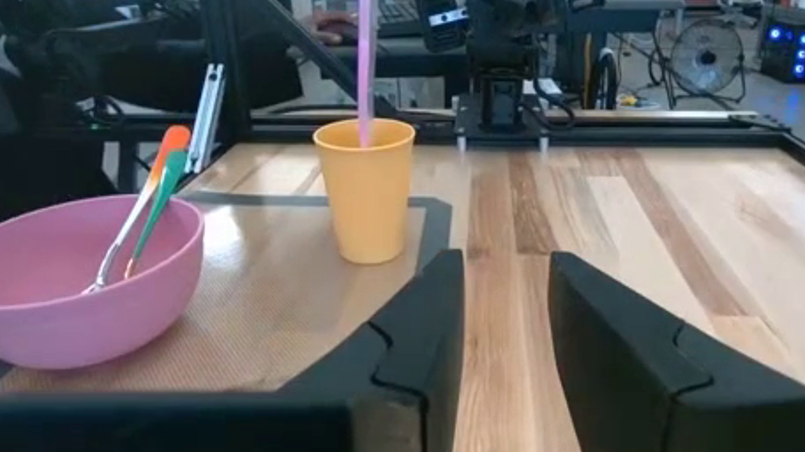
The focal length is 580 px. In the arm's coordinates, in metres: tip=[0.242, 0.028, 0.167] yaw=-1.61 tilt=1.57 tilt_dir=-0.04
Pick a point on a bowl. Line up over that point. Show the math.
Bowl: at (64, 279)
Where the gripper would land: below the image
Offset right in the image: about -0.290 m
Offset up in the image: about 0.260 m
Image right, in the arm's axes = (cos(yaw), sin(yaw)) = (cos(-1.61), sin(-1.61)) = (-0.039, -0.999)
Image up, in the arm's axes = (-sin(yaw), cos(yaw)) = (0.999, -0.039)
Move = offset right * image right + offset up * image up = -0.290 * (-0.039, -0.999) + 0.260 * (0.999, -0.039) = (0.271, 0.280) m
Target = tip + move = (0.242, 0.028) + (0.271, 0.280) = (0.513, 0.308) m
Length of the move = sqrt(0.271^2 + 0.280^2) = 0.390 m
Lined up before the move (within 0.02 m)? 0.390 >= 0.02, so no
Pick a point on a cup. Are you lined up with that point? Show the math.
Cup: at (364, 188)
Where the gripper would land: below the image
Offset right in the image: about -0.081 m
Offset up in the image: about 0.319 m
Image right, in the arm's axes = (cos(yaw), sin(yaw)) = (cos(-1.61), sin(-1.61)) = (-0.039, -0.999)
Image up, in the arm's axes = (-sin(yaw), cos(yaw)) = (0.999, -0.039)
Move = offset right * image right + offset up * image up = -0.081 * (-0.039, -0.999) + 0.319 * (0.999, -0.039) = (0.322, 0.068) m
Target = tip + move = (0.242, 0.028) + (0.322, 0.068) = (0.564, 0.096) m
Length of the move = sqrt(0.322^2 + 0.068^2) = 0.329 m
Lined up (within 0.02 m)? 0.329 >= 0.02, so no
